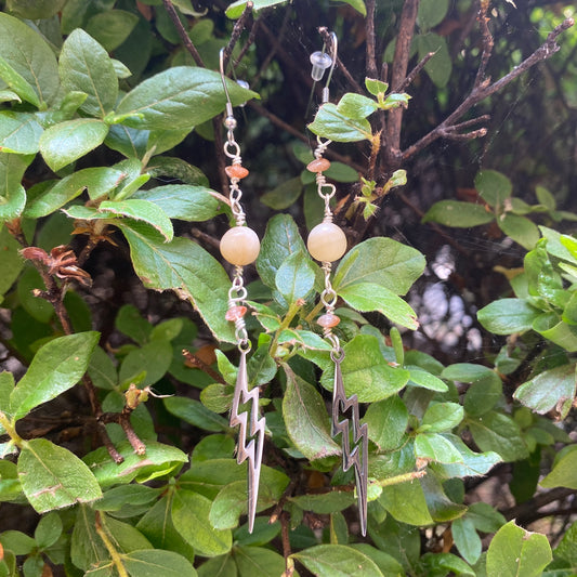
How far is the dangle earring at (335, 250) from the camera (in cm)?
13.1
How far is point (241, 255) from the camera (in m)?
0.126
